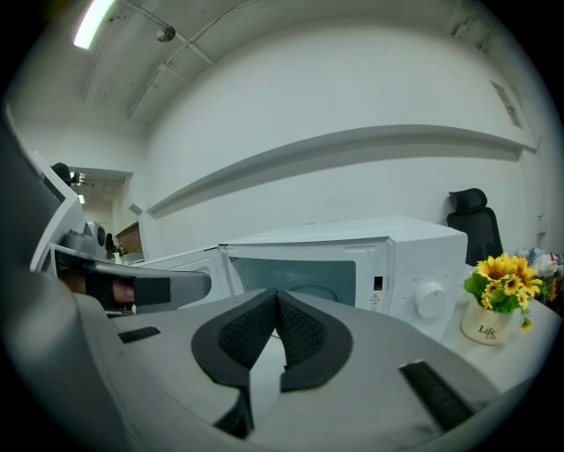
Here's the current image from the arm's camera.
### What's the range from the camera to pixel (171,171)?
1160 millimetres

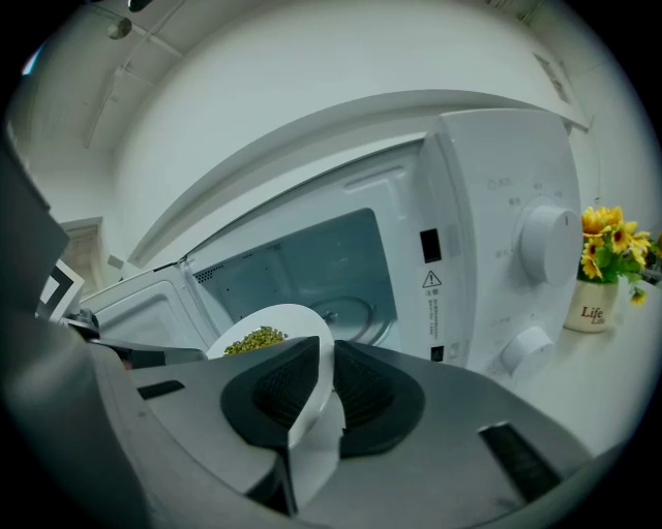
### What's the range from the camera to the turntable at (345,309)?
320 millimetres

